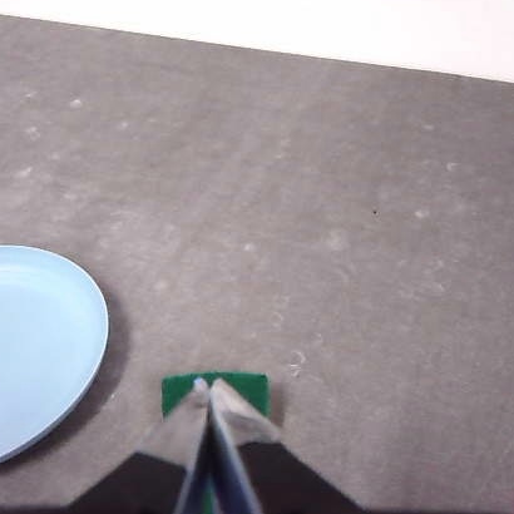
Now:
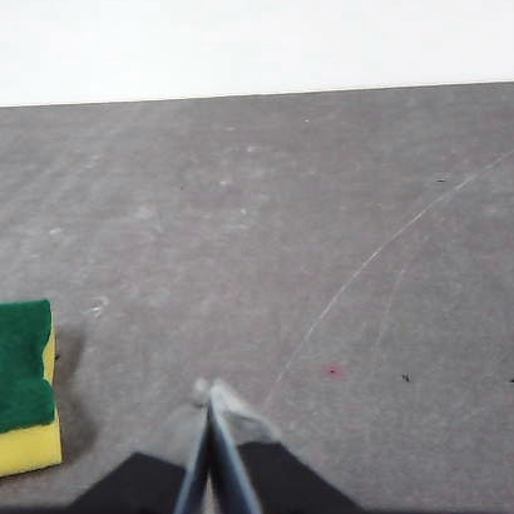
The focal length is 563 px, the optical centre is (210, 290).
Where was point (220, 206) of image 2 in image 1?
[415, 250]
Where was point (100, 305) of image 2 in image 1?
[298, 362]
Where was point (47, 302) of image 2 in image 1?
[266, 378]
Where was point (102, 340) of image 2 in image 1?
[302, 409]
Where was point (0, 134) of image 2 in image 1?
[184, 85]
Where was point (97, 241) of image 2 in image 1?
[291, 272]
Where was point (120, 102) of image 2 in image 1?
[307, 55]
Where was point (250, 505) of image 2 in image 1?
on the gripper
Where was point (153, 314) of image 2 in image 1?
[349, 387]
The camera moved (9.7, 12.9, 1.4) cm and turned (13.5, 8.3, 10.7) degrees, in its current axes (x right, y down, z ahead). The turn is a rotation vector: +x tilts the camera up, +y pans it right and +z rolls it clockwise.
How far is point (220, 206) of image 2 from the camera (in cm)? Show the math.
In image 1: (415, 250)
Lens distortion: small
With the camera's turn undone = (415, 250) rotated by (-13.5, -8.3, -10.7) degrees = (329, 353)
Parallax in y = 353 - 206 = 147 px
Pixels from centre = 353 - 290 = 63 px
Depth = (focal length · move down - pixels from centre · move ahead) / parallax = (563 · 12.9 - 63 · 1.4) / 147 = (7262.7 - 88.2) / 147 = 7174.5 / 147 = 48.8 cm
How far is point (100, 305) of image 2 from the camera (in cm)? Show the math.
In image 1: (298, 362)
Lens distortion: small
With the camera's turn undone = (298, 362) rotated by (-13.5, -8.3, -10.7) degrees = (244, 490)
Parallax in y = 490 - 305 = 185 px
Pixels from centre = 490 - 290 = 200 px
Depth = (focal length · move down - pixels from centre · move ahead) / parallax = (563 · 12.9 - 200 · 1.4) / 185 = (7262.7 - 280) / 185 = 6982.7 / 185 = 37.7 cm
